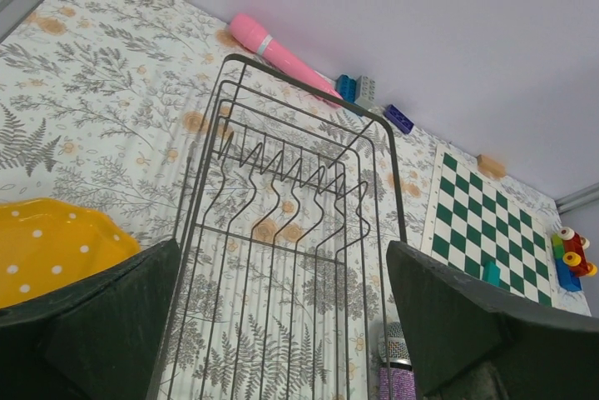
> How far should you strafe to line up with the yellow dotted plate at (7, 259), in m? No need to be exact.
0.25 meters left or so.
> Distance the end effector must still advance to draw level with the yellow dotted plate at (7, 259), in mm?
88 millimeters in the pointing direction.
